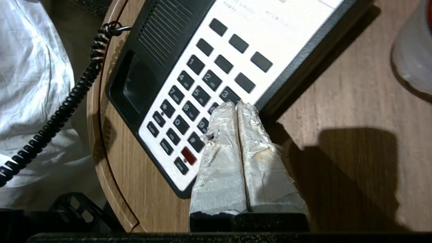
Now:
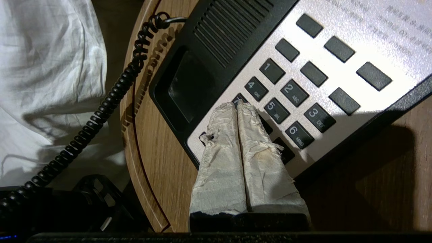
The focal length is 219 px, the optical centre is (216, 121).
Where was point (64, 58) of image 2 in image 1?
[31, 78]
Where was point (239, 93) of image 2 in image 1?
[174, 85]
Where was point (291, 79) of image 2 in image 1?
[209, 70]
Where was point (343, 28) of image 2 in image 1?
[240, 28]
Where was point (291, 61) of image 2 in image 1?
[208, 55]
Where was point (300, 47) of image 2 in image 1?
[213, 44]
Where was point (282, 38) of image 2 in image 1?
[201, 38]
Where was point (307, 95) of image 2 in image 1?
[221, 80]
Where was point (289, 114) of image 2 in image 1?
[209, 97]
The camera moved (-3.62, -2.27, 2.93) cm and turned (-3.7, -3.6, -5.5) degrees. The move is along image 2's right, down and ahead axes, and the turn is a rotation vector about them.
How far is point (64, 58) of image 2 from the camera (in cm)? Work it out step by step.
In image 1: (31, 78)
Lens distortion: small
With the camera's turn undone = (31, 78) rotated by (3.7, 3.6, 5.5) degrees = (56, 49)
Disparity in y = 49 - 58 = -9 px, too small to triangulate
Estimated depth ≈ 36.9 cm
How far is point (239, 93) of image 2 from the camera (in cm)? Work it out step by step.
In image 1: (174, 85)
Lens distortion: small
With the camera's turn undone = (174, 85) rotated by (3.7, 3.6, 5.5) degrees = (192, 67)
Disparity in x = 192 - 239 = -47 px
Pixels from centre = 192 - 216 = -24 px
Depth = (focal length × move right - pixels from centre × move ahead) / disparity = (219 × (-3.62) - (-24) × 2.93) / (-47) = (-792.78 - (-70.32)) / (-47) = -722.46 / (-47) = 15.4 cm
